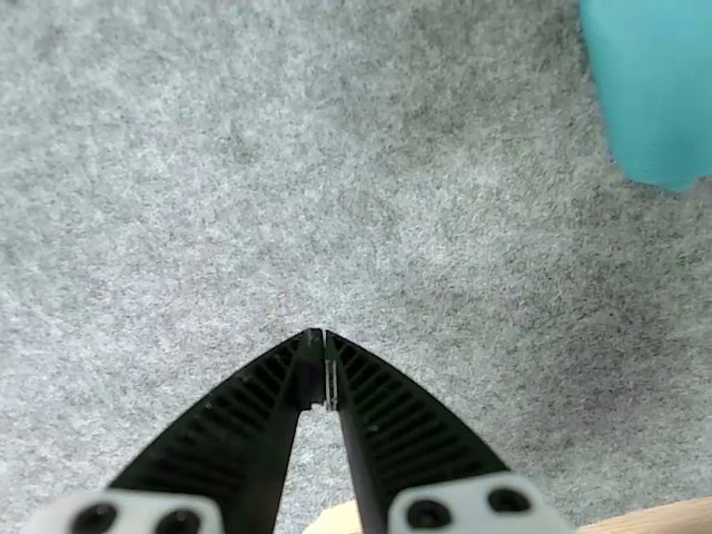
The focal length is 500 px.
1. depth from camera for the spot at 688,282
7.1 in
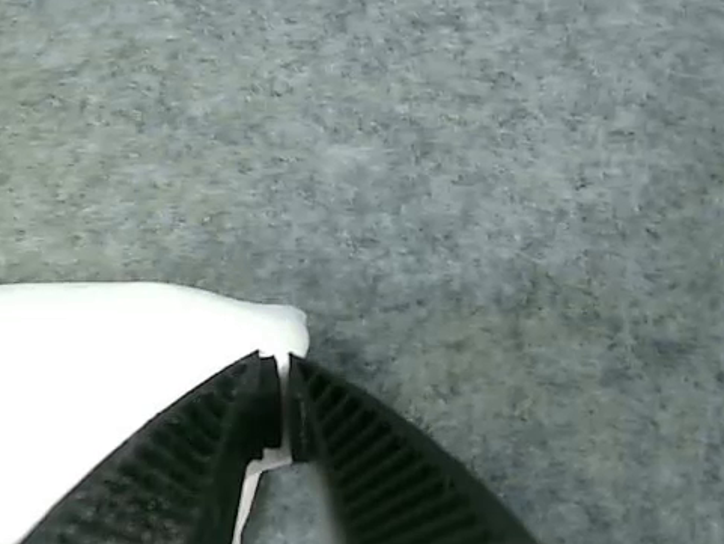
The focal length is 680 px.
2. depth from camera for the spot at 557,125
6.3 in
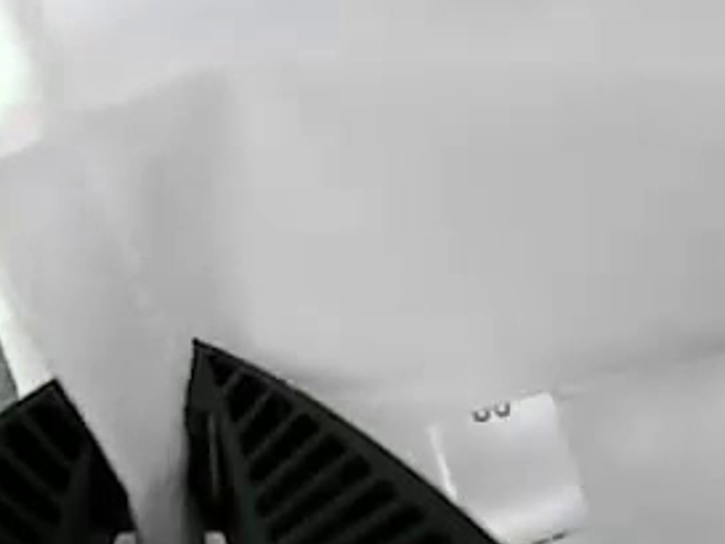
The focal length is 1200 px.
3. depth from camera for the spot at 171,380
5.2 in
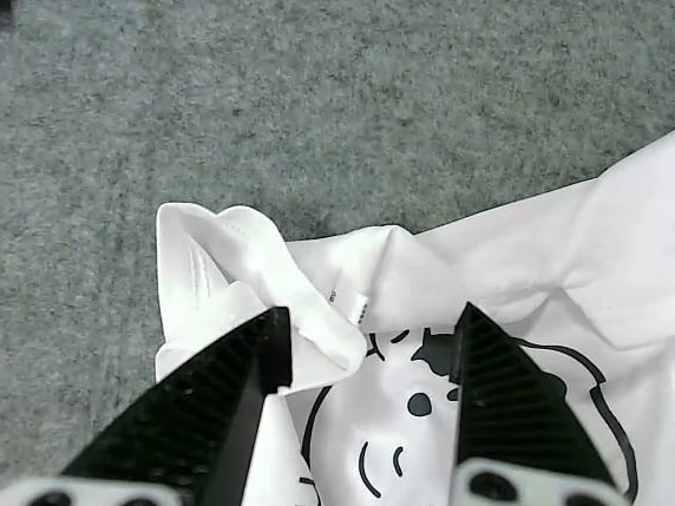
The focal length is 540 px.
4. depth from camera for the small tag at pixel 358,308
8.2 in
